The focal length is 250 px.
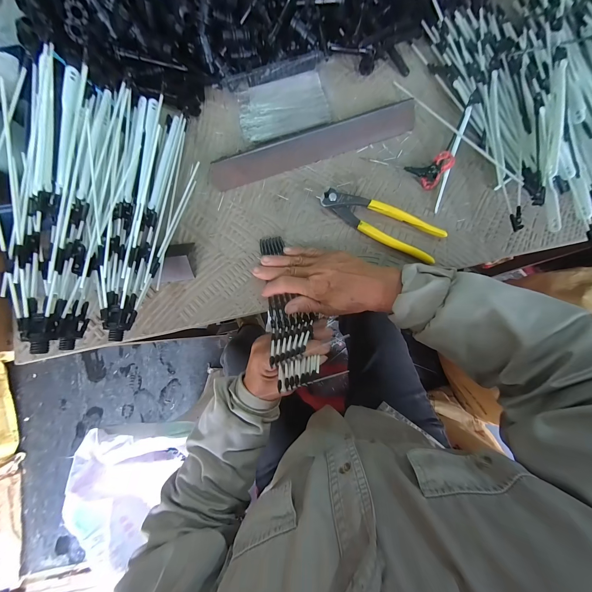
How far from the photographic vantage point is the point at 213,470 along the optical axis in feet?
0.942

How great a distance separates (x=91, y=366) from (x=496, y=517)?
1466 mm

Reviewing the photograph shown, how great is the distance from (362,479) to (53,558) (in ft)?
5.586

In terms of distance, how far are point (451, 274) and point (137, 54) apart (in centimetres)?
50.6

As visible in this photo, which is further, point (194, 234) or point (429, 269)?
point (194, 234)

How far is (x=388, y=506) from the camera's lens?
0.189m

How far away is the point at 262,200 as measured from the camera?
344 mm

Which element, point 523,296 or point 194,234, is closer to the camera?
point 523,296

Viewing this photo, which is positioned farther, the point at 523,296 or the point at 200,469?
the point at 200,469

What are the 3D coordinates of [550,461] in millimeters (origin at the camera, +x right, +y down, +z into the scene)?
(190, 124, 186)

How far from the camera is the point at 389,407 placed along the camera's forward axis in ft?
1.543

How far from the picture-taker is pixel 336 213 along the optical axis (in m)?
0.334

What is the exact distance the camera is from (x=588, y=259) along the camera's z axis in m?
0.716

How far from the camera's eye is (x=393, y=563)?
153 millimetres

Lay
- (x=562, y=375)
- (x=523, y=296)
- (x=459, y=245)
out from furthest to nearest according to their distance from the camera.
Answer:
(x=459, y=245) → (x=523, y=296) → (x=562, y=375)

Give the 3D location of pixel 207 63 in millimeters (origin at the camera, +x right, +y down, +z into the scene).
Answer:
(-124, -328, 350)

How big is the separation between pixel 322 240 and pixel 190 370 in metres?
1.010

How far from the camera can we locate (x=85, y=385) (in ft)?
3.680

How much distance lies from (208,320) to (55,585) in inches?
67.74

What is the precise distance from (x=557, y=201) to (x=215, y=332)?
3.209 feet

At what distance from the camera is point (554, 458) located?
18.4cm

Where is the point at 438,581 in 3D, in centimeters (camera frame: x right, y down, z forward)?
(8.1, 16.2, 14.1)

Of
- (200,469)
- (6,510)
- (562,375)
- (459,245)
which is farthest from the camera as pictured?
(6,510)
